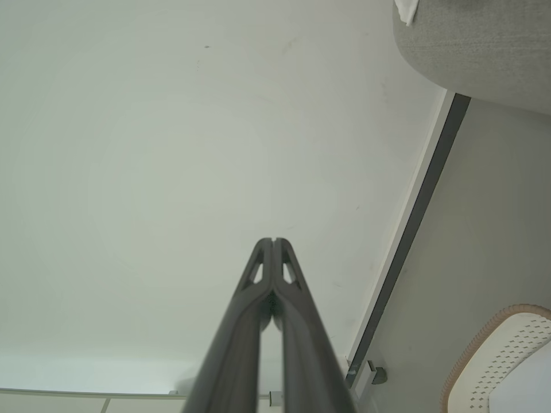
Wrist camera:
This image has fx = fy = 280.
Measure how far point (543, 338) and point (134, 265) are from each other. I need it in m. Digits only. 0.908
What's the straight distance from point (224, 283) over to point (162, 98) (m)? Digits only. 0.529
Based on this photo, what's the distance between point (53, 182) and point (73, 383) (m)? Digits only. 0.874
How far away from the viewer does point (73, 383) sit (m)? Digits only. 1.028
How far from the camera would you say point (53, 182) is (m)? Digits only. 0.673
